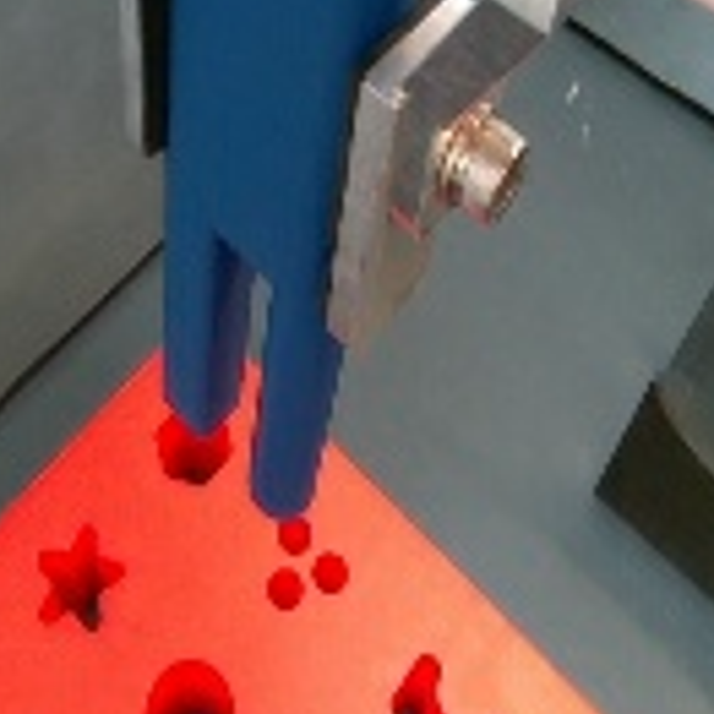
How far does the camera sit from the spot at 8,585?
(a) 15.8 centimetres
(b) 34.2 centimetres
(b)
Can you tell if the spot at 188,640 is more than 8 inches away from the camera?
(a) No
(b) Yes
(b)
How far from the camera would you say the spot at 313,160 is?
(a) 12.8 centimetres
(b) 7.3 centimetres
(a)
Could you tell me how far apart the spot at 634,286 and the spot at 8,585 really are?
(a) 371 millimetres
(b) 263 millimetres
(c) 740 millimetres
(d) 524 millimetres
(a)
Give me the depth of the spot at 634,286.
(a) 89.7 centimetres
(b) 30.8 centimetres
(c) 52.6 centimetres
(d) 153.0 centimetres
(c)
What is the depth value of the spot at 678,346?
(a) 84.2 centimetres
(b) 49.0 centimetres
(b)
